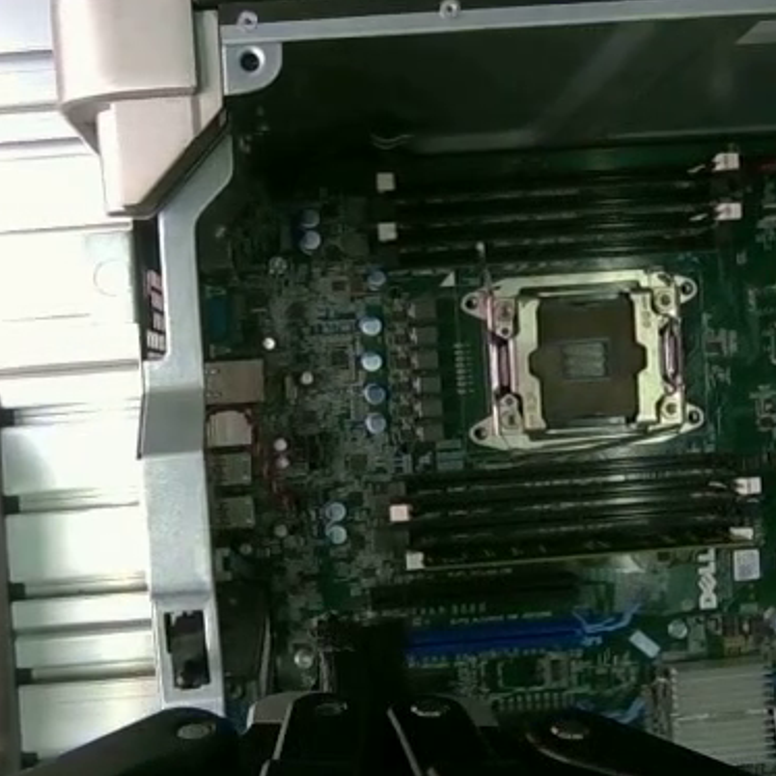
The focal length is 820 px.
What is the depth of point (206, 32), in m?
0.201
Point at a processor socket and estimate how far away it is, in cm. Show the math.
Location: (582, 345)
Opposite edges: (489, 365), (682, 354)
Size in pixels = √((682 − 489)² + (365 − 354)²) = 193 px
True size ≈ 8.4 cm
Distance from the camera = focal length × true size ÷ size in pixels = 820 × 8.4 ÷ 193 = 35.7 cm
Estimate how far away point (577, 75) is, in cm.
27.0
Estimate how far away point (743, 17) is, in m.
0.209
